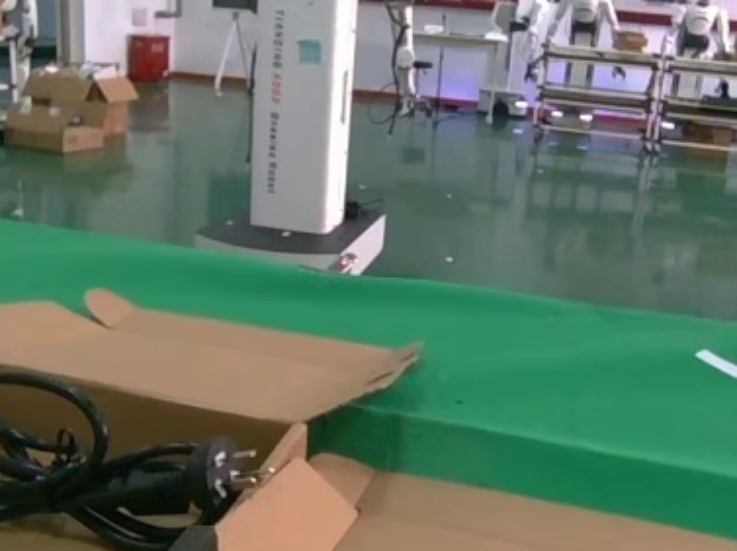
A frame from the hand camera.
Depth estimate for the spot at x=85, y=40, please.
The spot at x=85, y=40 sits about 6429 millimeters away.
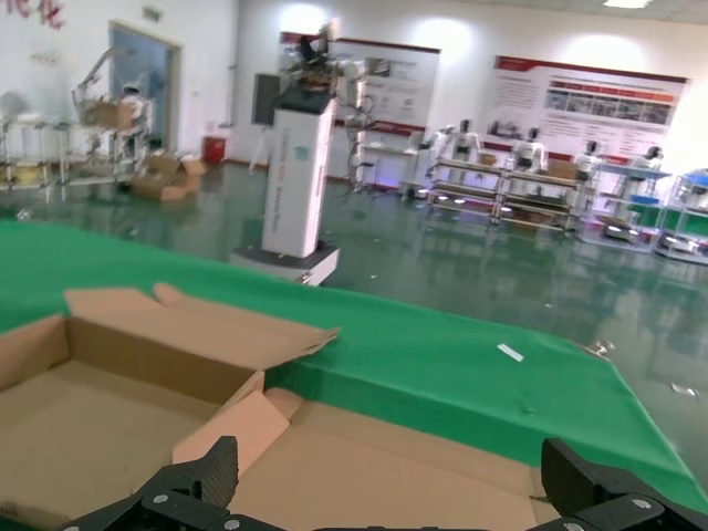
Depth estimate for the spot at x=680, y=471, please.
The spot at x=680, y=471 sits about 431 millimeters away.
